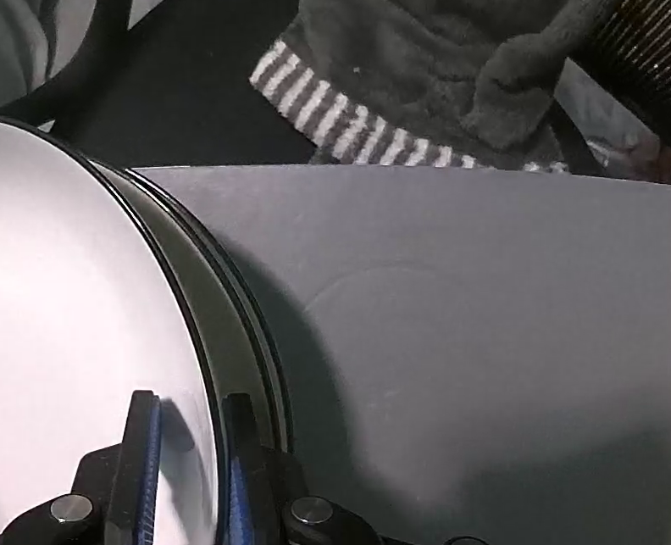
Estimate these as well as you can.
Question: If I'm looking through this camera, how far away is pixel [551, 330]? (in centimetres) Round it.
Answer: 14 centimetres.

Question: What is the depth separation between pixel [536, 382] and pixel [108, 110], the farther of the two? (in centimetres) Round it.
Answer: 23 centimetres.

Question: Which one is closer to the lens, pixel [491, 302] or pixel [471, 68], in this image?
Answer: Pixel [491, 302].

Question: How far is pixel [471, 68] located from pixel [551, 330]? (in centimetres) Round it.
Answer: 23 centimetres.

Question: Checking: how far is pixel [543, 164] from my camera right now? (in centimetres) Round it.
Answer: 32 centimetres.

